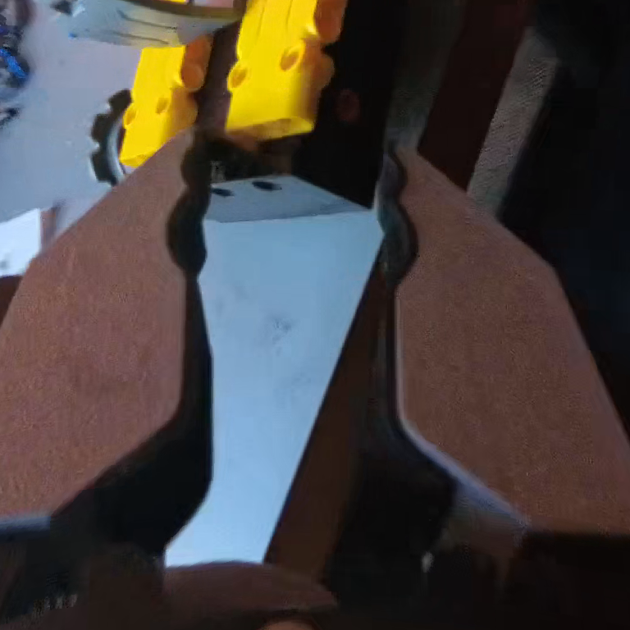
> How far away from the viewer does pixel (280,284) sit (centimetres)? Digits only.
18.3
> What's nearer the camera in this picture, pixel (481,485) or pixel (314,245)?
pixel (481,485)
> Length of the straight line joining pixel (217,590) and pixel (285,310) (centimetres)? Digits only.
7.5
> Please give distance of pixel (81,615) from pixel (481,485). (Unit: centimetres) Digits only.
3.9
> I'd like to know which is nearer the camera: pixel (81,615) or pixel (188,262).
pixel (81,615)
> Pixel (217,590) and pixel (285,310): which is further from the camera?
pixel (285,310)
